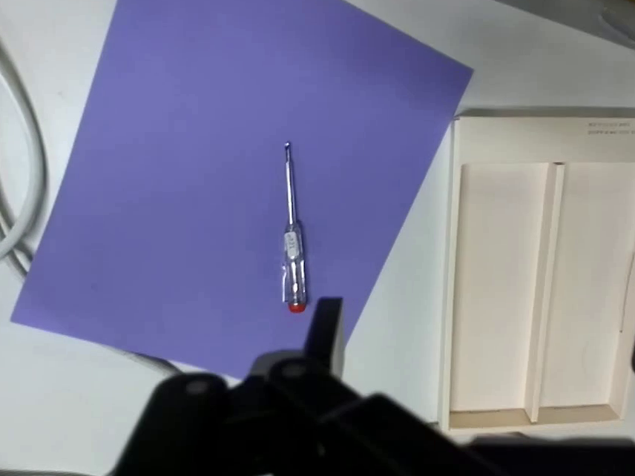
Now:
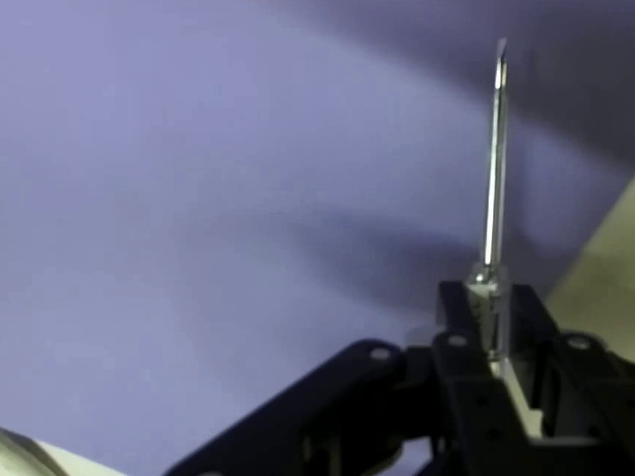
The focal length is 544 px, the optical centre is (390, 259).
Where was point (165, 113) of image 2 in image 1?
[206, 220]
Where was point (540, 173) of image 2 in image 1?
[369, 217]
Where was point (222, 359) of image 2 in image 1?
[247, 316]
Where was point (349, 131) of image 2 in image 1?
[283, 214]
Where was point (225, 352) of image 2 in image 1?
[248, 313]
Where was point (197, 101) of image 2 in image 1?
[218, 213]
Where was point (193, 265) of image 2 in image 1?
[228, 279]
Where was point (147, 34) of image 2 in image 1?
[194, 191]
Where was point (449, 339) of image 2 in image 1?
on the gripper
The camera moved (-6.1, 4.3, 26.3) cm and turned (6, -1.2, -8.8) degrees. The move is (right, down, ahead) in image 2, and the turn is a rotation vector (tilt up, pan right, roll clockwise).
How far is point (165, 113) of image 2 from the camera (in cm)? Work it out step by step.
Match in image 1: (206, 220)
Lens distortion: small
Corrected for the turn = (206, 220) rotated by (-6, 1.2, 8.8) degrees = (223, 250)
Parallax in y = 250 - 113 = 137 px
Pixels from centre = 250 - 259 = -9 px
Depth = (focal length × move down - pixels from centre × move ahead) / parallax = (544 × 4.3 - (-9) × 26.3) / 137 = (2339.2 - (-236.7)) / 137 = 2575.9 / 137 = 18.8 cm
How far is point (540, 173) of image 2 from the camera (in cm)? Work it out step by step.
Match in image 1: (369, 217)
Lens distortion: small
Corrected for the turn = (369, 217) rotated by (-6, 1.2, 8.8) degrees = (383, 272)
Parallax in x = 383 - 540 = -157 px
Pixels from centre = 383 - 390 = -7 px
Depth = (focal length × move right - pixels from centre × move ahead) / parallax = (544 × (-6.1) - (-7) × 26.3) / (-157) = (-3318.4 - (-184.1)) / (-157) = -3134.3 / (-157) = 20.0 cm
